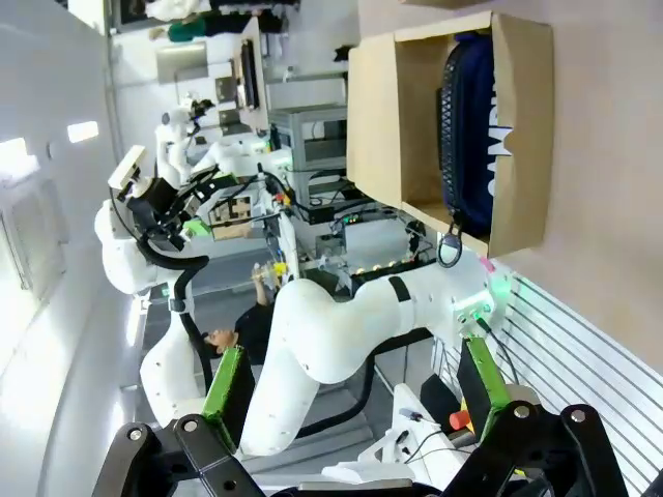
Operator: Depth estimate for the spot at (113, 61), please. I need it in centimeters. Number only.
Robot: 403
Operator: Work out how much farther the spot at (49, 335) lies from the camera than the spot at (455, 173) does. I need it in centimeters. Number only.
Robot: 161
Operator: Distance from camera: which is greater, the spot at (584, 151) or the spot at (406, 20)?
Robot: spot at (406, 20)
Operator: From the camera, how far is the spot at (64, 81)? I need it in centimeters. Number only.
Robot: 290
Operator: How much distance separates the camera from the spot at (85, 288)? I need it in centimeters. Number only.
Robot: 277
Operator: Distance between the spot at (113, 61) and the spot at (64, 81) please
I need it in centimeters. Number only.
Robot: 141
